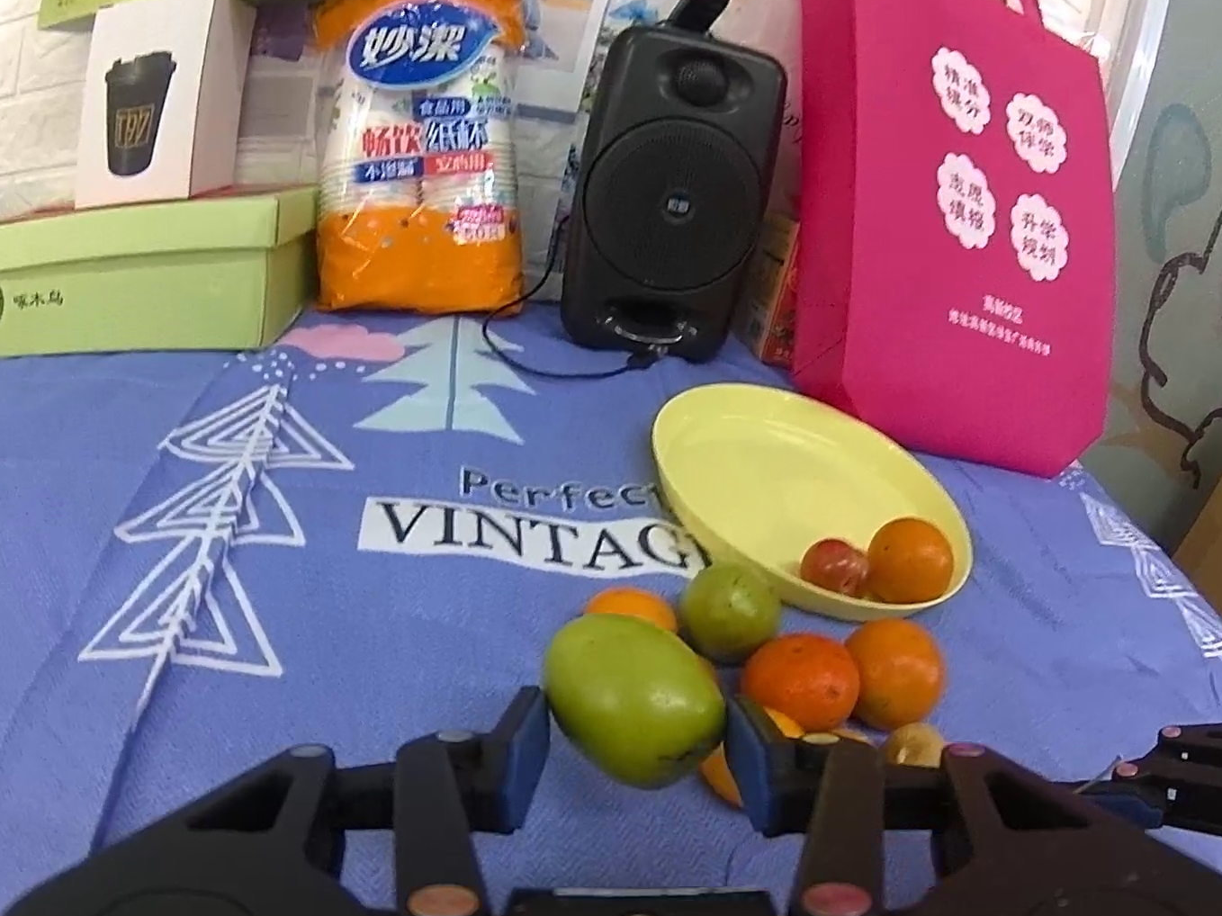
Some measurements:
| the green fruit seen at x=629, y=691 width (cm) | 4 |
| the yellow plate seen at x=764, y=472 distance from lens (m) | 0.37 |
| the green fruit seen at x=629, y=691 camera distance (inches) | 6 |
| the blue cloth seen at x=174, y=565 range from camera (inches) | 8 |
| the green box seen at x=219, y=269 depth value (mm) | 314 |
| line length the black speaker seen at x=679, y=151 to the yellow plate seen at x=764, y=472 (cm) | 22 |
